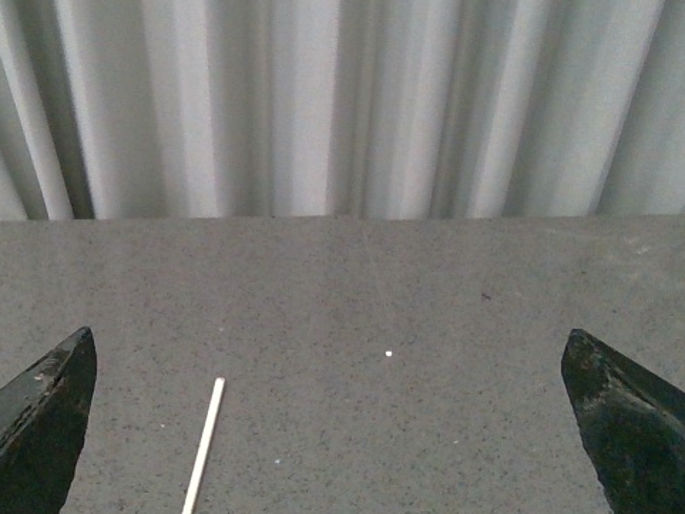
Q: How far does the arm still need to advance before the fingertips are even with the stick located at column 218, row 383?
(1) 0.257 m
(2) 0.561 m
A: 1
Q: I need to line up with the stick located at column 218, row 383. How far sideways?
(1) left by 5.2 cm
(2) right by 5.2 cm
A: 1
